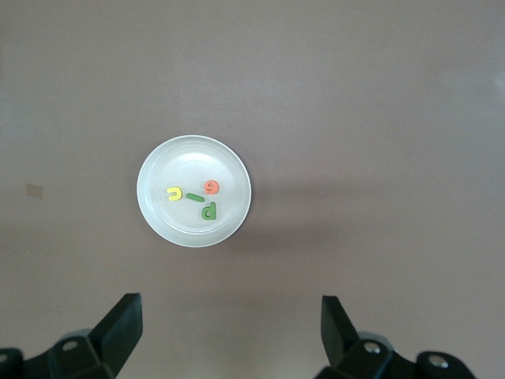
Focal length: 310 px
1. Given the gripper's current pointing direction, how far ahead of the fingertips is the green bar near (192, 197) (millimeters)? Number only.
392
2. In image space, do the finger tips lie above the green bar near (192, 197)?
no
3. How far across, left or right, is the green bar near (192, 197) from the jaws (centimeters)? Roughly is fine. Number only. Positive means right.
-10
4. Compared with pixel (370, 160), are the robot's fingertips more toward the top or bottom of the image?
bottom
